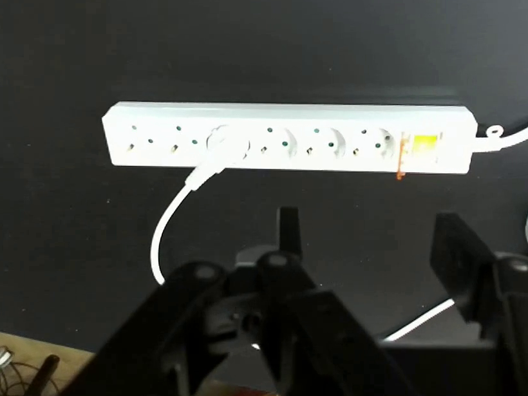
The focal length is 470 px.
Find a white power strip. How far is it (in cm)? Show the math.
Position in the image: (308, 137)
Edges: (106, 135), (473, 140)
Apparent span = √((473 − 106)² + (140 − 135)²) = 367 px
Physical span ≈ 32.2 cm
Depth = focal length × physical span / apparent span = 470 × 32.2 / 367 = 41.2 cm
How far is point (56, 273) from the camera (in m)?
0.567
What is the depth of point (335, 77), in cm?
41.9
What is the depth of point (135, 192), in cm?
49.9
